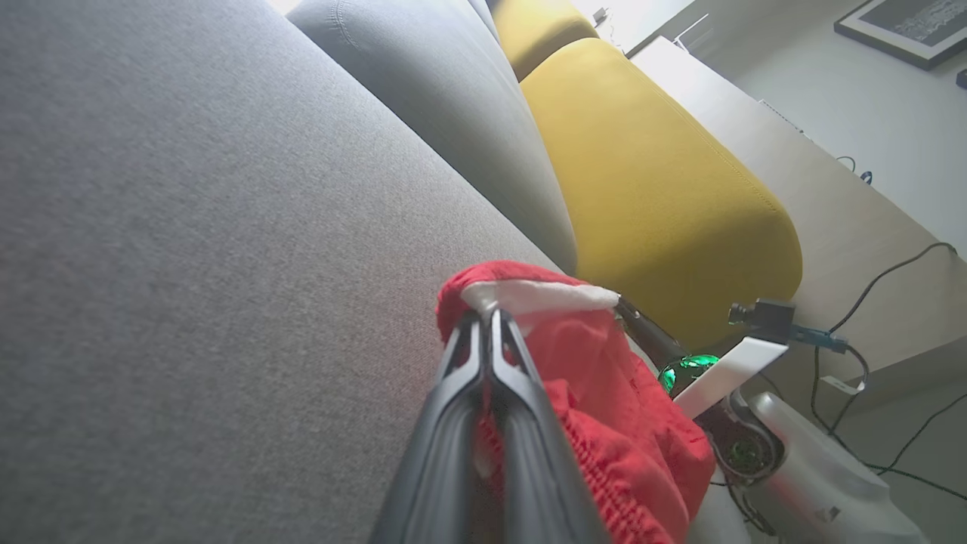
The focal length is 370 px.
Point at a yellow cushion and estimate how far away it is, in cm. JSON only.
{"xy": [683, 227], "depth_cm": 62.0}
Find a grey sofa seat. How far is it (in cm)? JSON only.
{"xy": [243, 225], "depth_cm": 12.5}
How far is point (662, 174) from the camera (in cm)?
70.5
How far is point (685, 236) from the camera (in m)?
0.61
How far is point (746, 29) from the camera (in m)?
1.49
